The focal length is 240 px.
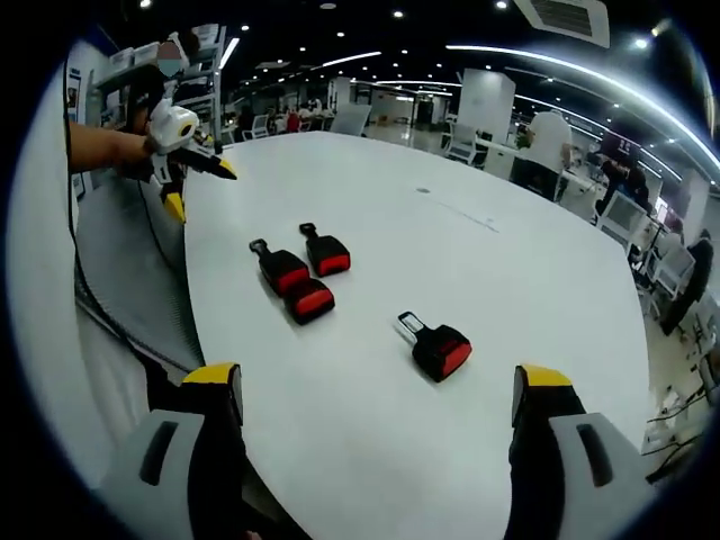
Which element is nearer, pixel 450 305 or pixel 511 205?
pixel 450 305

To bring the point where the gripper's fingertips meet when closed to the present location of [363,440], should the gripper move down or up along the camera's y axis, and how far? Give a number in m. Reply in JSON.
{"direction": "down", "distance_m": 0.091}

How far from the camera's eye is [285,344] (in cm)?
25.0

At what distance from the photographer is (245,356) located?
229mm

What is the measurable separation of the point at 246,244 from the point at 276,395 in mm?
294

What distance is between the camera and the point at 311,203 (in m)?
0.555

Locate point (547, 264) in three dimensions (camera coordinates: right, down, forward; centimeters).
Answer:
(43.0, -1.0, 45.1)

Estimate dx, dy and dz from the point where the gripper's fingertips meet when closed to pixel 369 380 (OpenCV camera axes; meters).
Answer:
(-0.002, 0.052, 0.099)

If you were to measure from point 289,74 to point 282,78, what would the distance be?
0.676 feet

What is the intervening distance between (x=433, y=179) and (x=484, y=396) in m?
0.784

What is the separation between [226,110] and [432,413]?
6697mm

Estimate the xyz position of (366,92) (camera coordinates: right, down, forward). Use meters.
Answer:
(-0.030, -4.981, 5.404)

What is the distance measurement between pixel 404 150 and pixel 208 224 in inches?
46.05

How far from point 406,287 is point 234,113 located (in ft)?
21.002

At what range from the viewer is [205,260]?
35.0cm

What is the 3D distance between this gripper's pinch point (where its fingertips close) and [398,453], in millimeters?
111

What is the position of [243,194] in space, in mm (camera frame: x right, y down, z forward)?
(-352, -214, 590)

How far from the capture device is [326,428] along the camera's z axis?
0.589ft

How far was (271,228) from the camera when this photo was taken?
0.446 metres

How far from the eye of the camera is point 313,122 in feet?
12.722

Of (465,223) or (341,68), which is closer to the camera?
(465,223)

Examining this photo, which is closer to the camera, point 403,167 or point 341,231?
point 341,231

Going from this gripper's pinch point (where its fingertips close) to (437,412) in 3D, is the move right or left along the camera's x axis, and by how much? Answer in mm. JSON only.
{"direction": "right", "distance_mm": 65}

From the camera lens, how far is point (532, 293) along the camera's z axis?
1.180 ft

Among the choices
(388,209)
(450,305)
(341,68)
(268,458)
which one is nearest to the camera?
(268,458)

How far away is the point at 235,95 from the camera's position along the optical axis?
408.4 centimetres

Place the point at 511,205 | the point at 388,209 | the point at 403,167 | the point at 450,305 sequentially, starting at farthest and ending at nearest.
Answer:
the point at 403,167 > the point at 511,205 > the point at 388,209 > the point at 450,305
